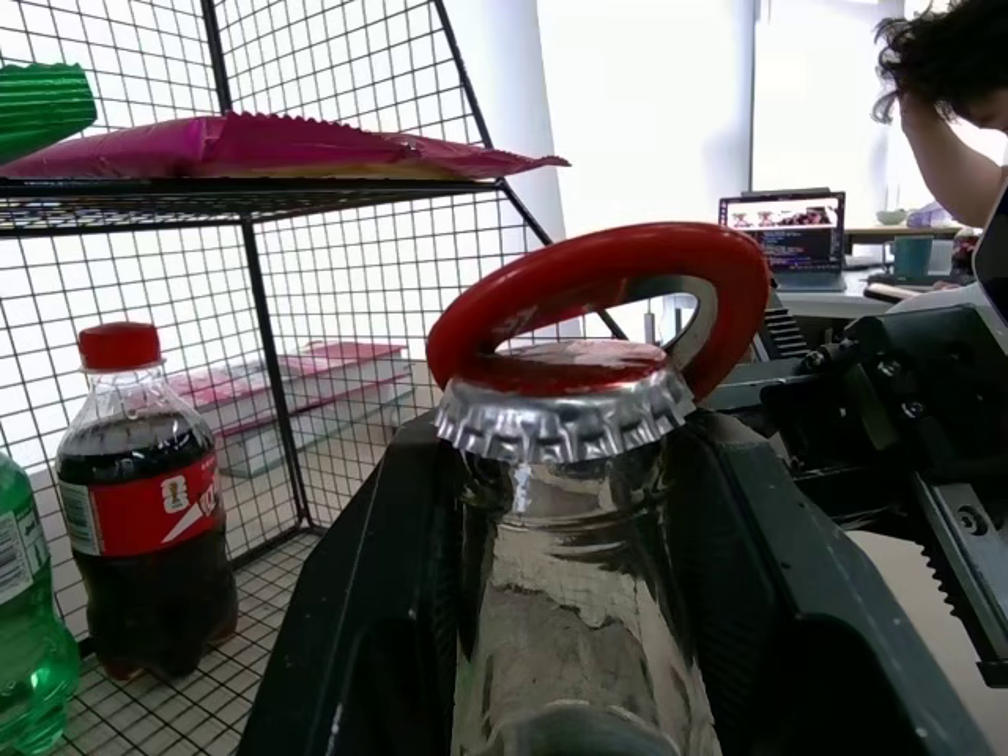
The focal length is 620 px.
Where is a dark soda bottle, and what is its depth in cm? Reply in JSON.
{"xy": [134, 457], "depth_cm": 26.1}
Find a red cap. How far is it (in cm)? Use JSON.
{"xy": [111, 347], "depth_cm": 24.8}
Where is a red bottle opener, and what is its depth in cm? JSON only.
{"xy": [607, 268], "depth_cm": 6.4}
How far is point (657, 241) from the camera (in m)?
0.064
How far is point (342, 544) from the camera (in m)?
0.068
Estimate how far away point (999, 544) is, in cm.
11.9
